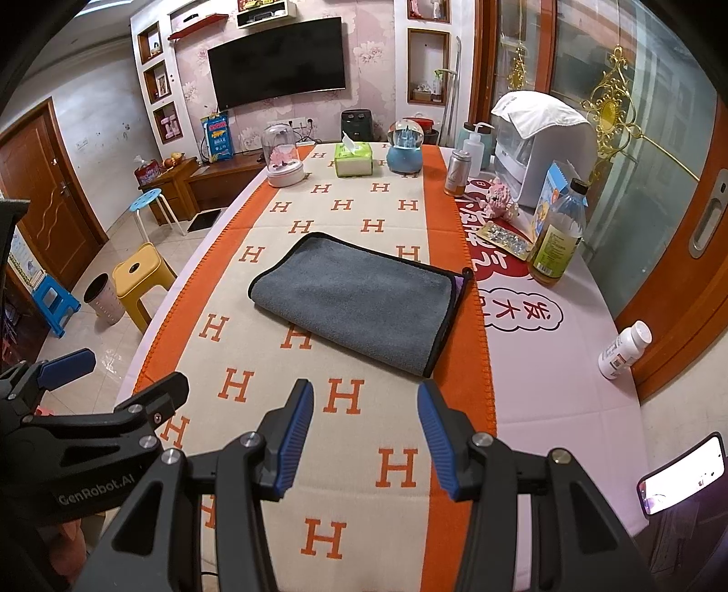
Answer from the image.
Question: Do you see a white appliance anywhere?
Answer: Yep

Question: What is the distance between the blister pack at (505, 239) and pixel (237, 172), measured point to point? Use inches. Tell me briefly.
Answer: Around 82.2 inches, point to point.

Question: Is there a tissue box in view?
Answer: Yep

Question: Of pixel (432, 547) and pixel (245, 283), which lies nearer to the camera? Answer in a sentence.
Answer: Pixel (432, 547) is nearer the lens.

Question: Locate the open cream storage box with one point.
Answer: I can't see the open cream storage box here.

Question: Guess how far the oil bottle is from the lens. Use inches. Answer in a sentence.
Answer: The depth is 14.2 inches.

